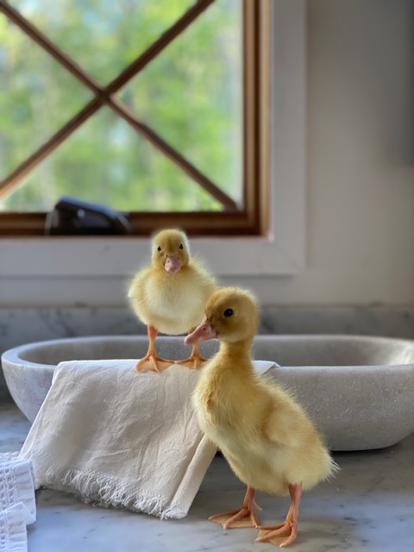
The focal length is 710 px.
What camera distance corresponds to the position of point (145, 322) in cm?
82

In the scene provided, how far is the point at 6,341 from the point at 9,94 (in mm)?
542

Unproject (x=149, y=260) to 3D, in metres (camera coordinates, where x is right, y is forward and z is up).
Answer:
(-0.10, 1.25, 0.03)

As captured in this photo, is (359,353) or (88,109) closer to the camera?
(359,353)

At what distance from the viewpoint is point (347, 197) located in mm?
1268

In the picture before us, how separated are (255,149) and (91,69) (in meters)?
0.38

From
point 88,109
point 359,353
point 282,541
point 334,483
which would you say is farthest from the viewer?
point 88,109

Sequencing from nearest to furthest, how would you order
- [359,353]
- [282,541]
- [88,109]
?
1. [282,541]
2. [359,353]
3. [88,109]

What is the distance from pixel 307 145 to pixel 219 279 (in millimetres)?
285

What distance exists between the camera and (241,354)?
0.66 meters

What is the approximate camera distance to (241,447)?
63 cm

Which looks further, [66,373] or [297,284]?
[297,284]

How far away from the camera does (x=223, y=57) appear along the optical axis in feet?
4.69

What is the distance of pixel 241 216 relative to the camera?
1.38 metres

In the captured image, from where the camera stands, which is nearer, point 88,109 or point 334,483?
point 334,483

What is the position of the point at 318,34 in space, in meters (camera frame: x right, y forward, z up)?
(0.20, 1.25, 0.42)

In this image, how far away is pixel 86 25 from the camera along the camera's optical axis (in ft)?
4.73

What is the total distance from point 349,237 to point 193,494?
686mm

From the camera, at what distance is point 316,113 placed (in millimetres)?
1259

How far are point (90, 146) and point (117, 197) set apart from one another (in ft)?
0.39

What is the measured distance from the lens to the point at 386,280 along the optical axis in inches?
50.2

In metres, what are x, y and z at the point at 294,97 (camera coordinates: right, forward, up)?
(0.15, 1.24, 0.31)

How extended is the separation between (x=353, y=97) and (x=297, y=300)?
0.37 meters
